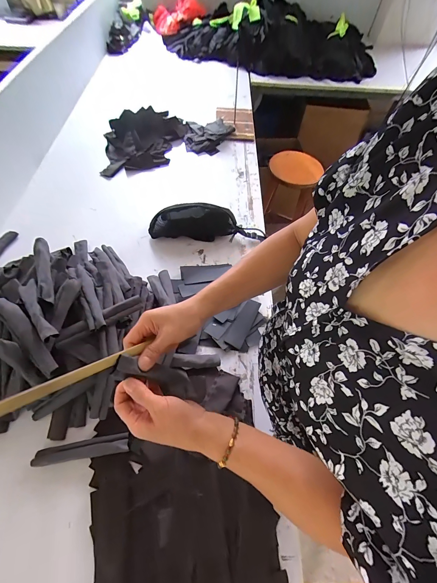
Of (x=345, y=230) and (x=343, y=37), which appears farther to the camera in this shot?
(x=343, y=37)

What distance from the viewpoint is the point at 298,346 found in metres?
0.301

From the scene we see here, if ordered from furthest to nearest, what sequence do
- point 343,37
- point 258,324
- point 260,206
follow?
point 343,37
point 260,206
point 258,324

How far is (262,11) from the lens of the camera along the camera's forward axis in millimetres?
1530

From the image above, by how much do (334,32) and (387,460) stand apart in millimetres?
2326

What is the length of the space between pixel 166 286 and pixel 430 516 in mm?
646

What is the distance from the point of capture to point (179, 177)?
46.95 inches

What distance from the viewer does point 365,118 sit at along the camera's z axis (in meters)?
1.722

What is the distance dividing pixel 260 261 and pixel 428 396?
0.954ft

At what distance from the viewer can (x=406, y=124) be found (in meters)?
0.241

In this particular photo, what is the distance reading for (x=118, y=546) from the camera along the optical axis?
472 mm

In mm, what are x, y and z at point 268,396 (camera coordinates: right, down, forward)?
(85, 176, 451)

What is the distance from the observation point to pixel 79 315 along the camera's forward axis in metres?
0.571

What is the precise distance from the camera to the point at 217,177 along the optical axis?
1219 mm

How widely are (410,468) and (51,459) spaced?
2.020ft

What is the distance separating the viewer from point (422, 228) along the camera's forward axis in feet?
0.658

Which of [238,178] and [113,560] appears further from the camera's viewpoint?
[238,178]

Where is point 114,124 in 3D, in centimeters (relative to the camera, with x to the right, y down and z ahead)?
(-43.2, -69.3, 111.5)

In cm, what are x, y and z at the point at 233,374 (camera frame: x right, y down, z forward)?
(3.7, 20.3, 65.9)

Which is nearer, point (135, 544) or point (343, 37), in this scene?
point (135, 544)

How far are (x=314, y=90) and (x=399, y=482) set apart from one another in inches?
76.95

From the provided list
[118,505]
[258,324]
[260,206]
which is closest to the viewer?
[118,505]

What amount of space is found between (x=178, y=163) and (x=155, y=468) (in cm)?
108.8
